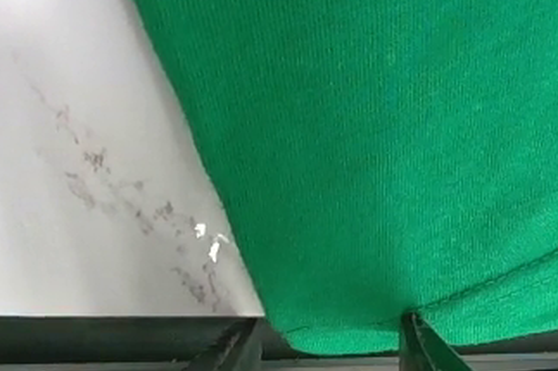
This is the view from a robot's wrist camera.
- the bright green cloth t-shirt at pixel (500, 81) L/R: right
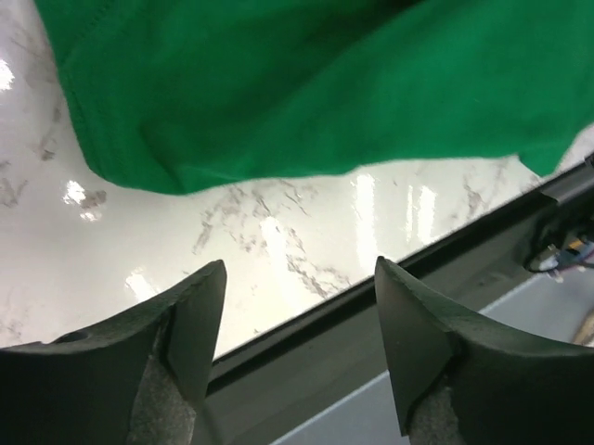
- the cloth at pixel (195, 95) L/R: left
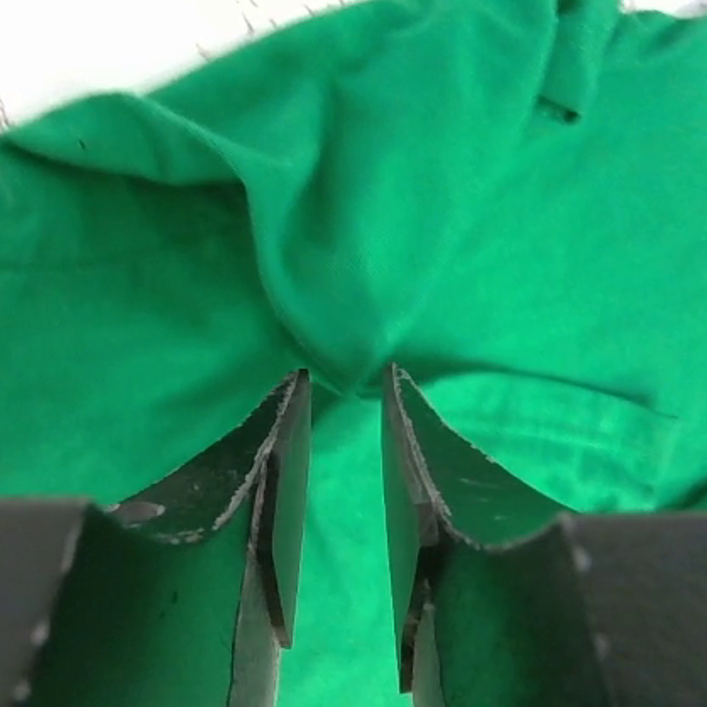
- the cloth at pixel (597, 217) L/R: right
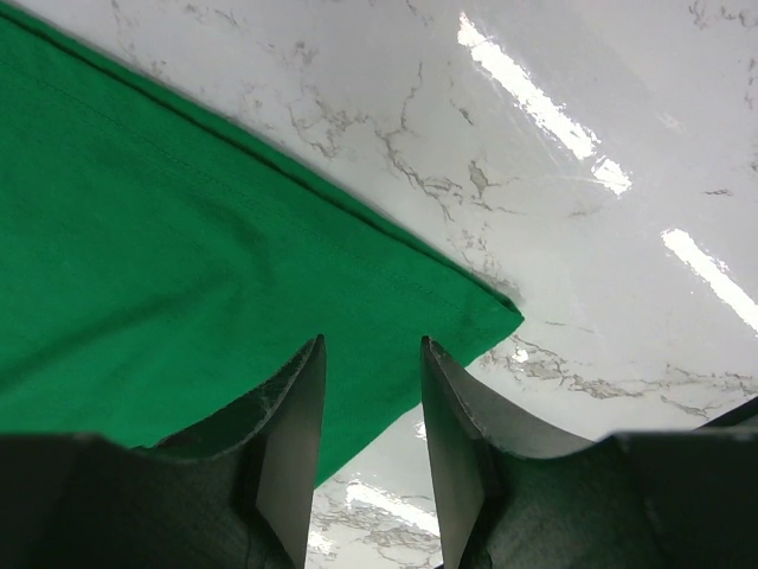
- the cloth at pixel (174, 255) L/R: left
